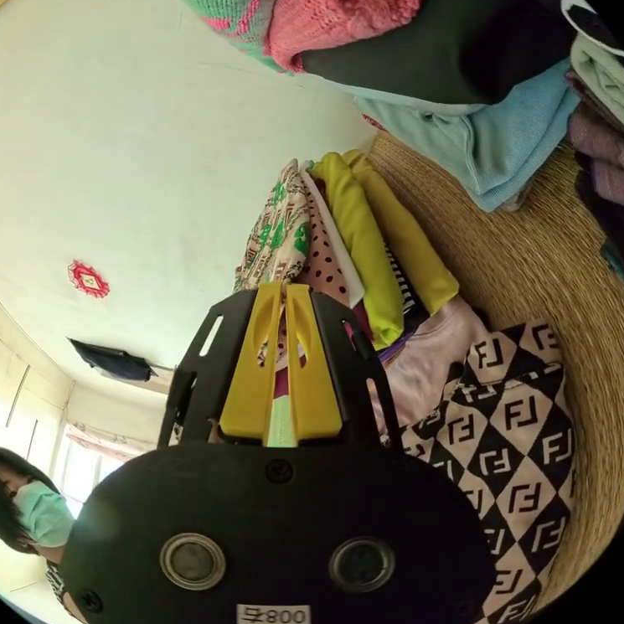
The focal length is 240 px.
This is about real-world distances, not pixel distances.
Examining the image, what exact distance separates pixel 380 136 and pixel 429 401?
682 mm

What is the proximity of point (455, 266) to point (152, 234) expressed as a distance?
1.01 meters

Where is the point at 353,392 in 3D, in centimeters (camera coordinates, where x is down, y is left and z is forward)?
(2.6, -1.4, 7.3)

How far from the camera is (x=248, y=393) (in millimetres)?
70

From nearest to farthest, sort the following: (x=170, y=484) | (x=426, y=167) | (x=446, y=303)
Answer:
(x=170, y=484) < (x=446, y=303) < (x=426, y=167)

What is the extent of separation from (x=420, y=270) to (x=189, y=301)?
1.11m

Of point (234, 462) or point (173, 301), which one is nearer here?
point (234, 462)

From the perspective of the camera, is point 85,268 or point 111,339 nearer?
point 85,268

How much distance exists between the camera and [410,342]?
326mm

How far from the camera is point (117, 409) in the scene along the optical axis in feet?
8.70

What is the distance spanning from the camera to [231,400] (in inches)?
2.64

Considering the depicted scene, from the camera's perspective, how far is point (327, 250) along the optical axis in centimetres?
30.6

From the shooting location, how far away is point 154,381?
2252mm

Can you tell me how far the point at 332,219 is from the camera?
1.145 feet

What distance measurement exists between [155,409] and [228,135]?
378.2 cm

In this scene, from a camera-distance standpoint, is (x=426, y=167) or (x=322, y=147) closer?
(x=426, y=167)

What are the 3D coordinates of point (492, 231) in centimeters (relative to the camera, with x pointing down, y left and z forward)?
(-9.8, -24.1, 25.1)

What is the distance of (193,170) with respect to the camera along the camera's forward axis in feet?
2.04

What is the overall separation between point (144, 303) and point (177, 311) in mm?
204

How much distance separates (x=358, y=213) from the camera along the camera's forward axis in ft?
1.05

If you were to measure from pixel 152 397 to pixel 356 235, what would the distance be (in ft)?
10.88

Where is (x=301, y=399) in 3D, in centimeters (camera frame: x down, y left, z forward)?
(2.7, 0.3, 7.1)

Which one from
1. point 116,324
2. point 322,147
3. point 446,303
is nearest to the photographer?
point 446,303
